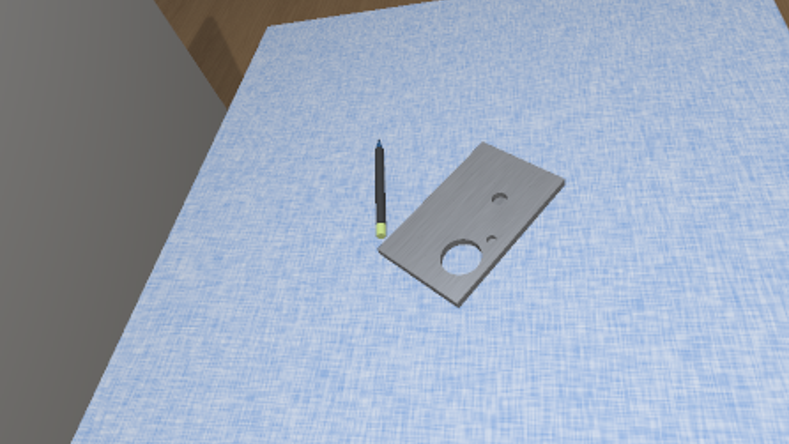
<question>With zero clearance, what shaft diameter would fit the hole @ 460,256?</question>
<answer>1.5 inches</answer>
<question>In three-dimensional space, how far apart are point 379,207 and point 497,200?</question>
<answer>4.7 inches</answer>
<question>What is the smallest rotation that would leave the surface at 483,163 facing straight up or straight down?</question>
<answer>0°</answer>
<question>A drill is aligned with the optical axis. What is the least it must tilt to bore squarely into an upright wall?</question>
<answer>50°</answer>
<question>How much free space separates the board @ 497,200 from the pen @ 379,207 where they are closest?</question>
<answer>0.3 inches</answer>
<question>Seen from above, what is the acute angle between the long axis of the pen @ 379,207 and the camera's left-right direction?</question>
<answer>88°</answer>
